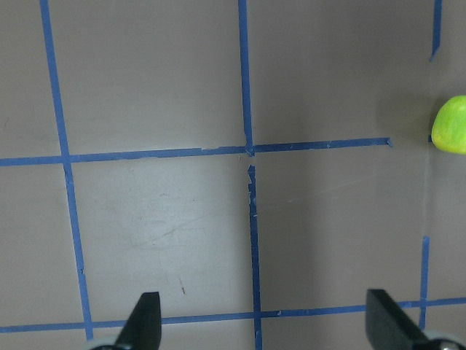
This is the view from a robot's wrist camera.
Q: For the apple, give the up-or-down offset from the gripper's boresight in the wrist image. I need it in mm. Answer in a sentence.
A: According to the wrist camera, the apple sits relative to the claw's center line at 85 millimetres up.
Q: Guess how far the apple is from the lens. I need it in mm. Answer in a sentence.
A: The scene depth at the apple is 403 millimetres.
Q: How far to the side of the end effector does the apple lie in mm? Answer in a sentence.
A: Seen from the wrist camera, the apple is offset from the fingertips by 242 millimetres right.
